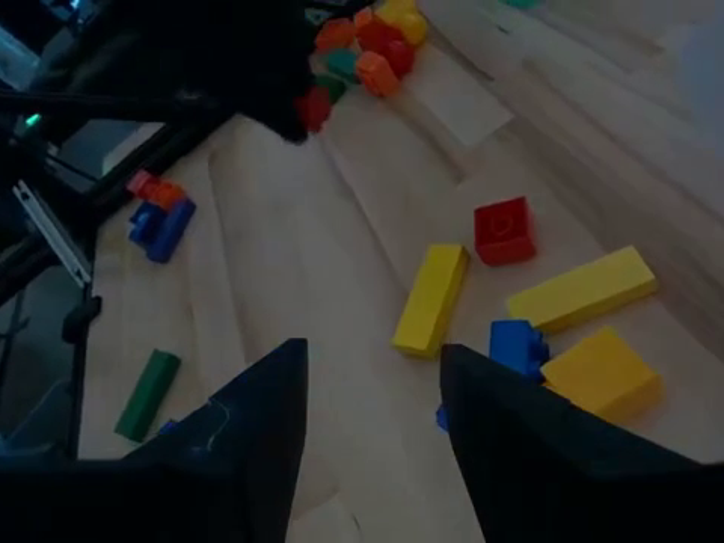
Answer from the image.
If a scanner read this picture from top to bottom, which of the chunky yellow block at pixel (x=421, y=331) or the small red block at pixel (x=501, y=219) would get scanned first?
the small red block

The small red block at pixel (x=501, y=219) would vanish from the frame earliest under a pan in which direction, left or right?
left

